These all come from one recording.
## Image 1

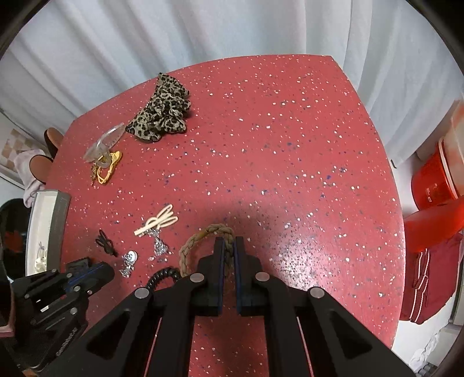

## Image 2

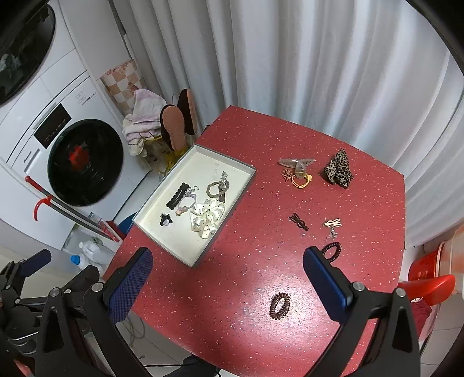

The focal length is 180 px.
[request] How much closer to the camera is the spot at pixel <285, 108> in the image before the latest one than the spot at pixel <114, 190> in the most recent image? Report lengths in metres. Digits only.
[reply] 0.770
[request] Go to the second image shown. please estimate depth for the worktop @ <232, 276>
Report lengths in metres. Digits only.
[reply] 0.359
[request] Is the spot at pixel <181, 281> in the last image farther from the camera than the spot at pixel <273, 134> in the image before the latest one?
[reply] Yes
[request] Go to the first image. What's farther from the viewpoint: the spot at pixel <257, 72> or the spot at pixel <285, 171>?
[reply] spot at pixel <257, 72>
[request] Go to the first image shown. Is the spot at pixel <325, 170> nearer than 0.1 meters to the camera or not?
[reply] No
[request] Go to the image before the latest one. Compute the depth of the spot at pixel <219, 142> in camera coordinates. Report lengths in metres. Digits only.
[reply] 0.201
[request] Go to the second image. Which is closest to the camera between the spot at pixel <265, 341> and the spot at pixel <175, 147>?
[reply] spot at pixel <265, 341>
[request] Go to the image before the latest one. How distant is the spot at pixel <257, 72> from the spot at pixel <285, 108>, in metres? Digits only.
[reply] 0.100
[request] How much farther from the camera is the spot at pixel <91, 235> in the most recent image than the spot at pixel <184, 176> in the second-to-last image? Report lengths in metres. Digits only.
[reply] 0.754
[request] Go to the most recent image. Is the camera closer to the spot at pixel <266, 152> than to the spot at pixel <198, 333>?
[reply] No
